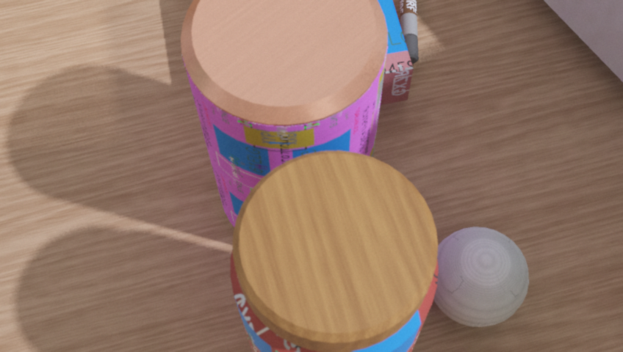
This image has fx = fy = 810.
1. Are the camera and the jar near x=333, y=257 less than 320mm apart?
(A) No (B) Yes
B
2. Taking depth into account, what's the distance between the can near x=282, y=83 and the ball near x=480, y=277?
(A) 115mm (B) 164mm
A
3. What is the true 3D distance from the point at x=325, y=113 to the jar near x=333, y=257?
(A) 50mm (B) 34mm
A
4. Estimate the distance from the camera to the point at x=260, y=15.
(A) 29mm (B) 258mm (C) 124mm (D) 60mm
B
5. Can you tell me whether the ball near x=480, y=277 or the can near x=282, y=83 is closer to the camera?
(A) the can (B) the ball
A
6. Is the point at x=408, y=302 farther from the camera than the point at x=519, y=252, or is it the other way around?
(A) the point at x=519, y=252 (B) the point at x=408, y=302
A
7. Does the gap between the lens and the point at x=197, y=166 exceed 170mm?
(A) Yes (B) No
A
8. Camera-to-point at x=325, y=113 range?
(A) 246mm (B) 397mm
A
